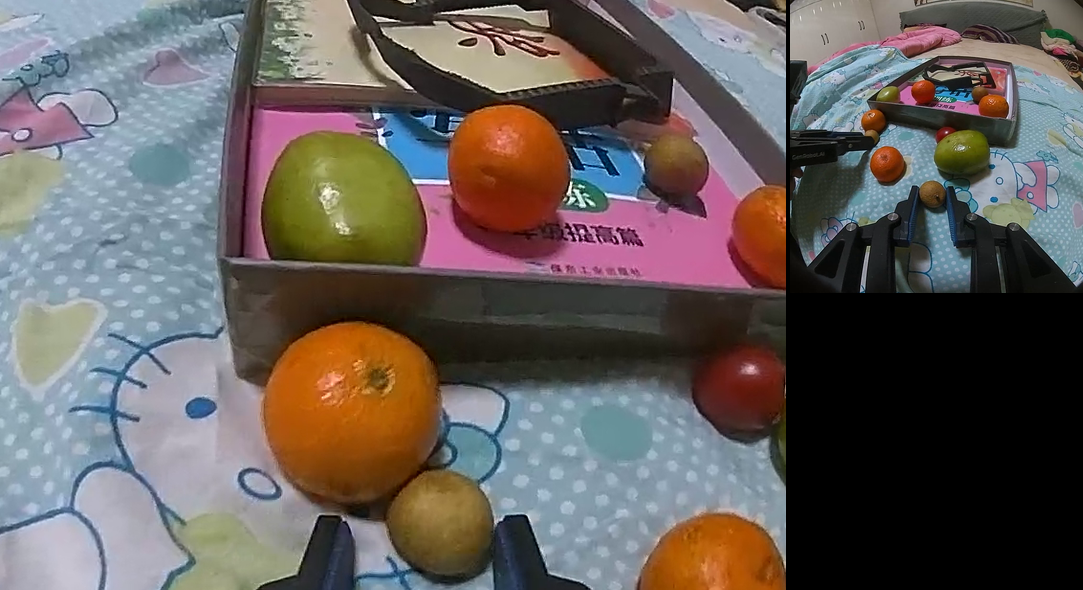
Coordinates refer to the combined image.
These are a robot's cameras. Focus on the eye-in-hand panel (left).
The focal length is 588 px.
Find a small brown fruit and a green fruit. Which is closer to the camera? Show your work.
Small brown fruit: pixel (676, 163), depth ~ 21.1 cm
Green fruit: pixel (341, 200), depth ~ 12.9 cm
Compare the depths: 12.9 < 21.1
Closer: green fruit
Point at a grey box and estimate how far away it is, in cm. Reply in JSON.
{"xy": [527, 310], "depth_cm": 14.2}
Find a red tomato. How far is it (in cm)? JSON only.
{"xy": [738, 387], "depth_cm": 16.2}
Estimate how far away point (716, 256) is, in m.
0.207
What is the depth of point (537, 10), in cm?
27.2
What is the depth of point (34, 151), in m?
0.158
